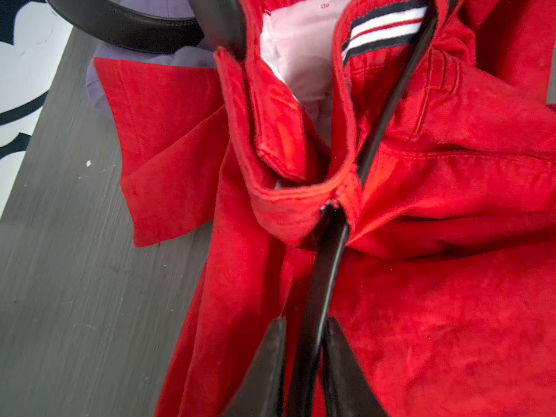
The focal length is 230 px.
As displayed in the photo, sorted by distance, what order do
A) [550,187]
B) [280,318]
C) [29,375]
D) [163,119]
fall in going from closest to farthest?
[280,318] < [550,187] < [163,119] < [29,375]

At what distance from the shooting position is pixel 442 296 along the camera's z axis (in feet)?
0.385

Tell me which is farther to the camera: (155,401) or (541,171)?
(155,401)

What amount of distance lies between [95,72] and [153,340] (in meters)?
0.265

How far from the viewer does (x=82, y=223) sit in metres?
0.305

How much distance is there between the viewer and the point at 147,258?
274 millimetres

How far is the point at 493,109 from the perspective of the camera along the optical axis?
12.2 centimetres

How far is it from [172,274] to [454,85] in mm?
284

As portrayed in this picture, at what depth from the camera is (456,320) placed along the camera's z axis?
0.113 metres

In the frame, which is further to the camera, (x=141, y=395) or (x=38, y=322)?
(x=38, y=322)

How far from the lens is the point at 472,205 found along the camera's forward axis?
0.131 m

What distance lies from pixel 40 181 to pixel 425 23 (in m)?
0.446

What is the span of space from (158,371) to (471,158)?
322mm

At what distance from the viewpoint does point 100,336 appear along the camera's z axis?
0.276 m

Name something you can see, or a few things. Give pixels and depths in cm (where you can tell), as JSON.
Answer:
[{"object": "soft red trousers", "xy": [465, 288], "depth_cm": 11.5}, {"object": "belt", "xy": [325, 259]}]

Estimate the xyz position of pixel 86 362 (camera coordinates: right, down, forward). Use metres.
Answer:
(-0.203, 0.154, 0.276)

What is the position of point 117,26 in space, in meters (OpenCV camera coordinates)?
(-0.153, -0.163, 0.234)

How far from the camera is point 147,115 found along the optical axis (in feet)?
0.818
